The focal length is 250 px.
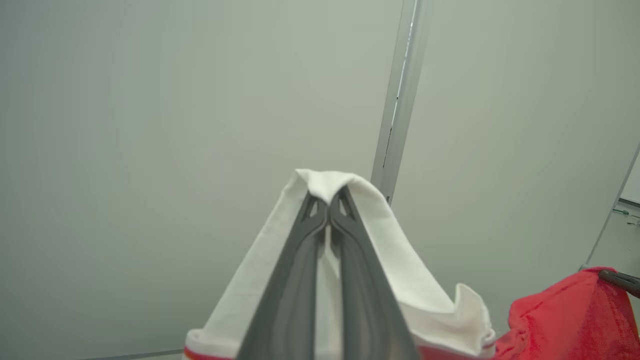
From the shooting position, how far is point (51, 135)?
16.20 inches

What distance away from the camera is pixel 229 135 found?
0.501 m

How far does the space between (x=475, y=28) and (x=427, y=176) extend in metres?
0.381

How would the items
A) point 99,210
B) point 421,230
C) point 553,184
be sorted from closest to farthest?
point 99,210 → point 421,230 → point 553,184

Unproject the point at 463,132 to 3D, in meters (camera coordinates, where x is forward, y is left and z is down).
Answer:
(0.658, -0.392, -0.110)

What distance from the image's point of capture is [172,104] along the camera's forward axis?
455mm

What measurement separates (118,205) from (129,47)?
0.300m

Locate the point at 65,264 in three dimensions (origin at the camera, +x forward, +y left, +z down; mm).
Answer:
(478, 524, 190)

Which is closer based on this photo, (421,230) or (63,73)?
(63,73)

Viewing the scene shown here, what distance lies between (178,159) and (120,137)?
10.5 centimetres

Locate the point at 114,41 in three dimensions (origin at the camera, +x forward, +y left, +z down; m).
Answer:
(0.402, 0.349, -0.224)

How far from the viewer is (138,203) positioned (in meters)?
0.487

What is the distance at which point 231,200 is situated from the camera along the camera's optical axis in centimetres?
54.1

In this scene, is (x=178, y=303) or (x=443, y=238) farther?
(x=443, y=238)

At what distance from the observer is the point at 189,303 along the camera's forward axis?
0.581 meters

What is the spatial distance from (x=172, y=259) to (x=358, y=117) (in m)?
0.530

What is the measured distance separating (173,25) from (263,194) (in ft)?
1.185

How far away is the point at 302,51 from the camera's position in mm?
494

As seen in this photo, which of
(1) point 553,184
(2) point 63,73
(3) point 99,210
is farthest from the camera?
(1) point 553,184

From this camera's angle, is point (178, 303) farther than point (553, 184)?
No

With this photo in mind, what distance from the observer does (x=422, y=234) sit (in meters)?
0.731

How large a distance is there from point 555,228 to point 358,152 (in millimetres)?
812

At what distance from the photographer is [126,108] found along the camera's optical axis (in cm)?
43.6
